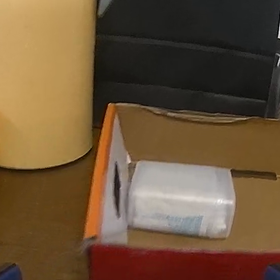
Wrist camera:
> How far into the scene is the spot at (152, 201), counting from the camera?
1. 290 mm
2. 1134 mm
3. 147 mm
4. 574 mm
1
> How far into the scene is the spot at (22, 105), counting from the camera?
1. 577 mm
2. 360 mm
2
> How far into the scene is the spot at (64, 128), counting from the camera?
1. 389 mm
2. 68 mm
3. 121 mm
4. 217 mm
1
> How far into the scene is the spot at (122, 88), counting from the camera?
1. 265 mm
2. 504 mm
2
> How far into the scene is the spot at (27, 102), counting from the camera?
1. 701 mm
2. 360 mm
2
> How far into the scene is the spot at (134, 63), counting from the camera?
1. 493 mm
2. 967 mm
1
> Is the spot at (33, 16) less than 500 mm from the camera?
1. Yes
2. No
1
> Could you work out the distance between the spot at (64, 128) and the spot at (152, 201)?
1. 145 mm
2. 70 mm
1
